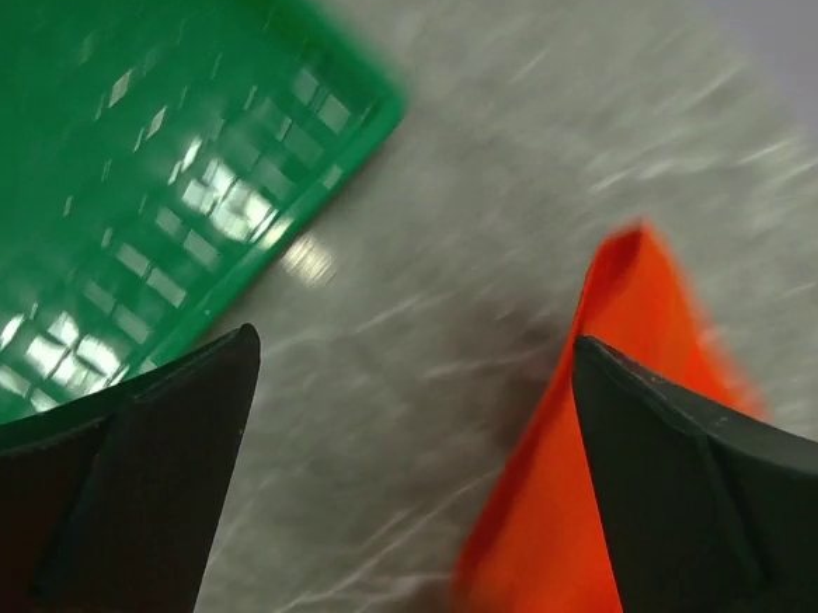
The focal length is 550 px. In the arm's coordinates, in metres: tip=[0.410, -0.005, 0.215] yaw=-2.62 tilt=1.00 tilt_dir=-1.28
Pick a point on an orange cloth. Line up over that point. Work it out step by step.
Orange cloth: at (532, 557)
Spot straight below the gripper: (320, 333)
Offset right in the image ~ 0.135 m
Offset up in the image ~ -0.141 m
Image right, in the arm's axes = (cos(yaw), sin(yaw)) = (cos(-2.62), sin(-2.62)) = (-0.867, -0.498)
Image up, in the arm's axes = (-sin(yaw), cos(yaw)) = (0.498, -0.867)
Move = offset right * image right + offset up * image up = 0.135 * (-0.867, -0.498) + (-0.141) * (0.498, -0.867) = (-0.187, 0.055) m
Target = tip + move = (0.410, -0.005) + (-0.187, 0.055) = (0.223, 0.050) m
Length of the move = sqrt((-0.187)**2 + 0.055**2) = 0.195 m
Lined up before the move (within 0.02 m)? 0.195 >= 0.02, so no
